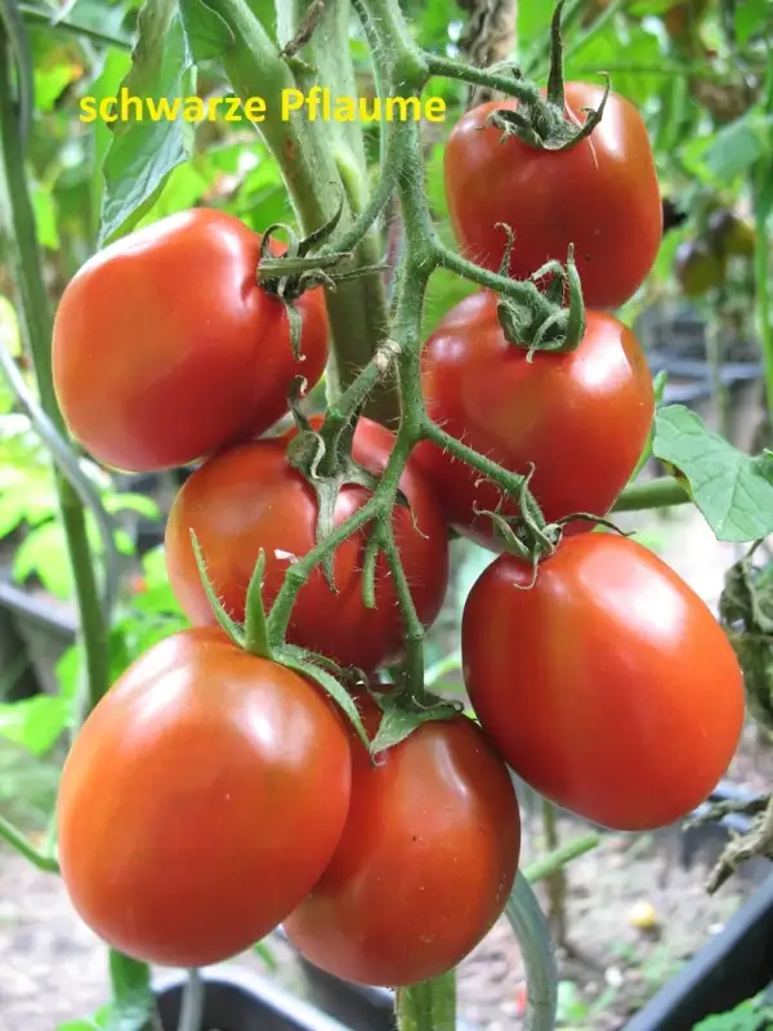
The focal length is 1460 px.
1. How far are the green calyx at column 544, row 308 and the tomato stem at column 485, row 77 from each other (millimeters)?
Around 45 mm, point to point.
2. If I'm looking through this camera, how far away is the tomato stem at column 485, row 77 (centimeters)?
That's 27.8 cm.
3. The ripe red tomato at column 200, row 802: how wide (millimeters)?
About 50 mm across.
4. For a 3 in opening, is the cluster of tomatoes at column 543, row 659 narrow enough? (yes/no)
no
